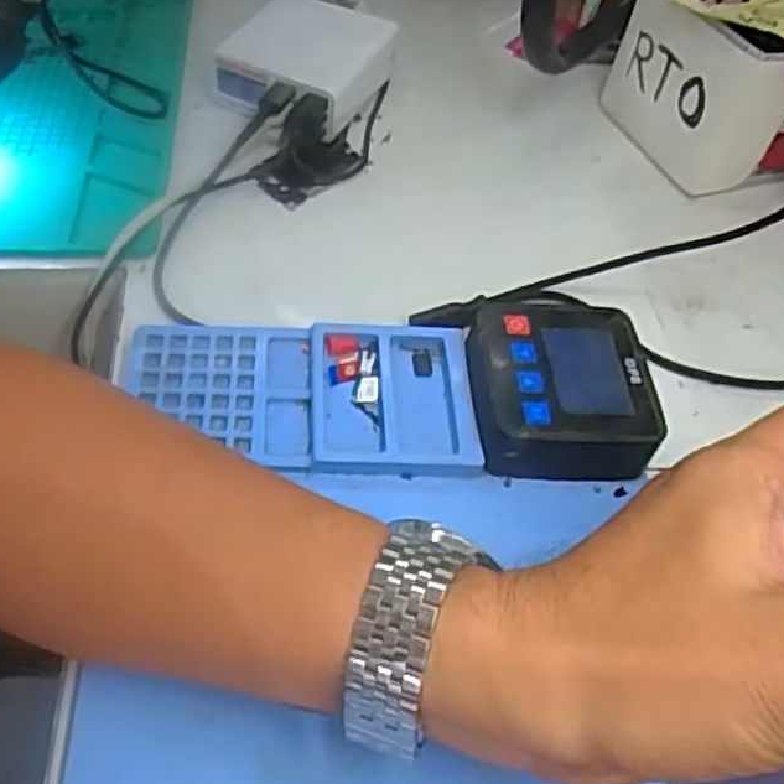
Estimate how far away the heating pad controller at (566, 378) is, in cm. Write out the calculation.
Edge pixels: (470, 392), (657, 392)
True span ≈ 8.0 cm
Span in the image = 657 - 470 = 187 px
Focal length ≈ 830 px
Distance = focal length × true span / span in the image = 830 × 8.0 / 187 = 35.5 cm
